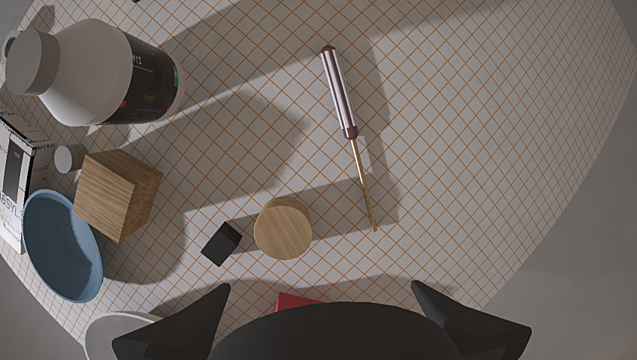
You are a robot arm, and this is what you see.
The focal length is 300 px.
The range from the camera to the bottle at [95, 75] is eleven centimetres.
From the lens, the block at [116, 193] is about eighteen centimetres away.
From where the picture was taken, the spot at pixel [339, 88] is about twenty-two centimetres away.
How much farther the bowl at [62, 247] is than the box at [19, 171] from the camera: four centimetres.
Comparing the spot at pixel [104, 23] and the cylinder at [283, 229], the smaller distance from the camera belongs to the spot at pixel [104, 23].
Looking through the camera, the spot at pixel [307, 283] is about twenty-six centimetres away.
